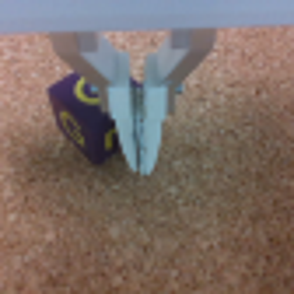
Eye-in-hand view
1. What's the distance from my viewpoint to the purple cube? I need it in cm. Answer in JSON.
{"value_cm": 16.8}
